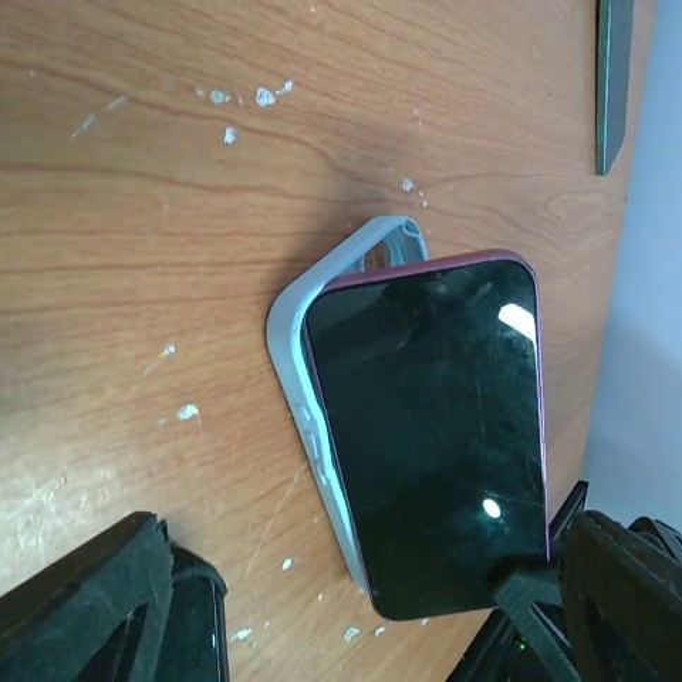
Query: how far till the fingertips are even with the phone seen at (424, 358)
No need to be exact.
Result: About 0.08 m, forward only.
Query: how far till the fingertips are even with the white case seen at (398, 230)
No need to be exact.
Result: About 0.12 m, forward only.
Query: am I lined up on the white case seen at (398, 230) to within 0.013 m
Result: No
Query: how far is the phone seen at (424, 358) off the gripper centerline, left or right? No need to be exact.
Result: Close to 0.02 m to the right.
